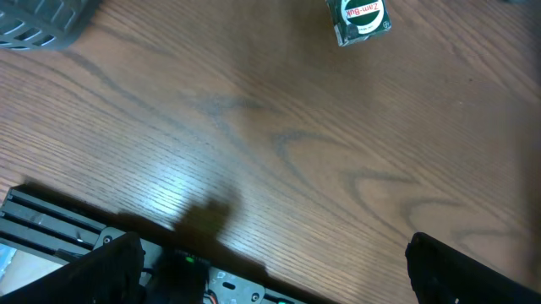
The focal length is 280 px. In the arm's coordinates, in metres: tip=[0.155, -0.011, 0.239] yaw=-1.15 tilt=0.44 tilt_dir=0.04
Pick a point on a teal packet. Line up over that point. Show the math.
Teal packet: at (361, 21)
Spot straight below the gripper: (236, 168)
Error right in the picture ≈ 0.144 m
Error up in the picture ≈ 0.178 m
Picture right, in the arm's axes = (cos(yaw), sin(yaw)) = (cos(-1.15), sin(-1.15)) = (0.408, -0.913)
Picture up, in the arm's axes = (-sin(yaw), cos(yaw)) = (0.913, 0.408)
Move = error right * picture right + error up * picture up = 0.144 * (0.408, -0.913) + 0.178 * (0.913, 0.408) = (0.221, -0.059) m
New position = tip + move = (0.155, -0.011) + (0.221, -0.059) = (0.376, -0.070) m
Distance to move = sqrt(0.221^2 + (-0.059)^2) = 0.229 m
Lined up already (within 0.02 m)? 0.229 >= 0.02, so no
